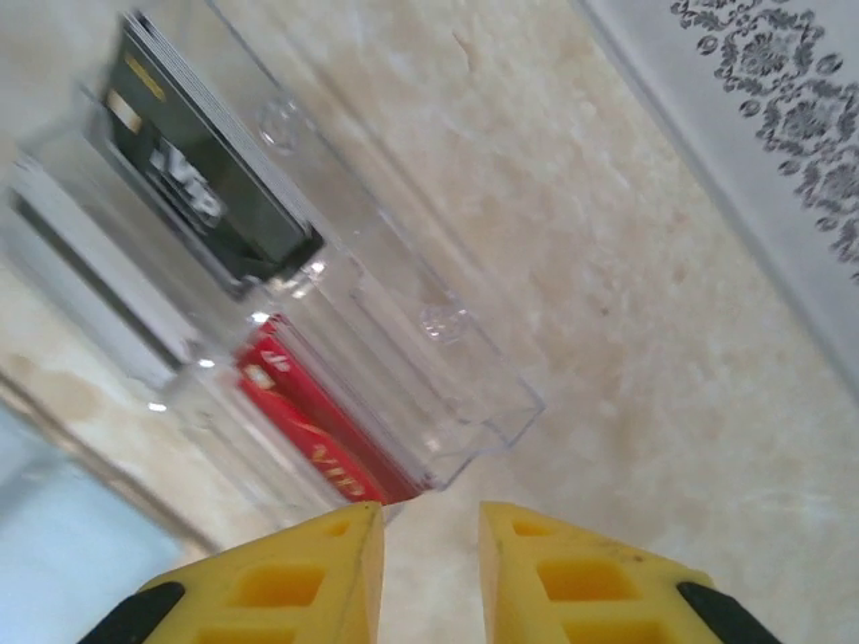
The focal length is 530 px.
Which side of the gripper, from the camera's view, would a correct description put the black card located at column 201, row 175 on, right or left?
left
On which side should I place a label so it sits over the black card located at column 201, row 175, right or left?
left
